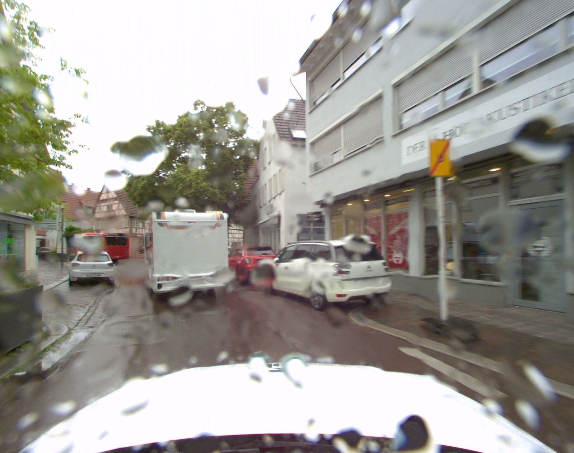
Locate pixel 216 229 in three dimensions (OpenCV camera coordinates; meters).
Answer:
(-2.12, 0.09, 9.21)

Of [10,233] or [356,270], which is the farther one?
[10,233]

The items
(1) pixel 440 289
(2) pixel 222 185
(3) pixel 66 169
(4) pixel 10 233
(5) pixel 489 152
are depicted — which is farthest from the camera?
(2) pixel 222 185

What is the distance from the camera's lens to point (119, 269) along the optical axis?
1297 cm

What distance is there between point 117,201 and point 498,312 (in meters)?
43.8

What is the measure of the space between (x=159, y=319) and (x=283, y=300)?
11.3 feet

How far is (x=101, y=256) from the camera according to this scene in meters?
12.6

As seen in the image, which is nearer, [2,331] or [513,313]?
[2,331]

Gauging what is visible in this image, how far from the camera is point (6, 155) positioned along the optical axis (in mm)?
4212

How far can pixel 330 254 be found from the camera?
708 centimetres

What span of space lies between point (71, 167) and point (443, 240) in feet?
31.3

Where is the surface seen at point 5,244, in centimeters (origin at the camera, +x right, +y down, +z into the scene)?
(-1251, 79, 1324)

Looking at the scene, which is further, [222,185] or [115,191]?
[115,191]

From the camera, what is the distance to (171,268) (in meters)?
8.51

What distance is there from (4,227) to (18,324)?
12.4 meters

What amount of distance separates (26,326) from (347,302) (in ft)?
20.1

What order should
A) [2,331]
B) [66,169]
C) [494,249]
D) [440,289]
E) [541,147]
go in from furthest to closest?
1. [440,289]
2. [494,249]
3. [541,147]
4. [66,169]
5. [2,331]

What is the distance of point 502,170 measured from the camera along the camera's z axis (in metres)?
7.07

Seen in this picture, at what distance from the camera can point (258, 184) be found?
2558 cm

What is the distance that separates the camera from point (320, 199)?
498 inches

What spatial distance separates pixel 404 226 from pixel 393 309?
4.93 meters

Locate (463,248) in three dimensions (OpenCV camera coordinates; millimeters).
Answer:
(5315, 674, 9473)

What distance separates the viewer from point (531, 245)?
6.62 meters
